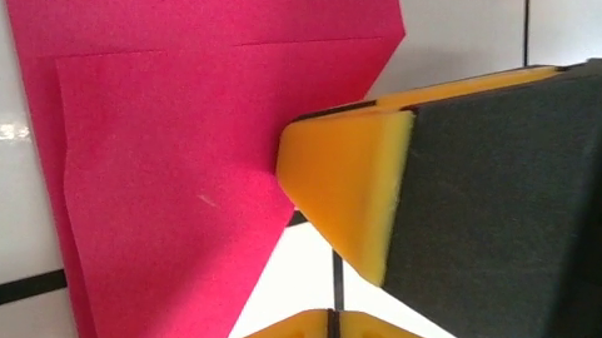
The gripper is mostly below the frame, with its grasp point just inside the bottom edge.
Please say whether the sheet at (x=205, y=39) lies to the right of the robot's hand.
Nope.
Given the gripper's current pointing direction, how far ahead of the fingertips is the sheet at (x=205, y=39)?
3.8 centimeters.
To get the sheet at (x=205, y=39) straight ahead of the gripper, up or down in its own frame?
Up.
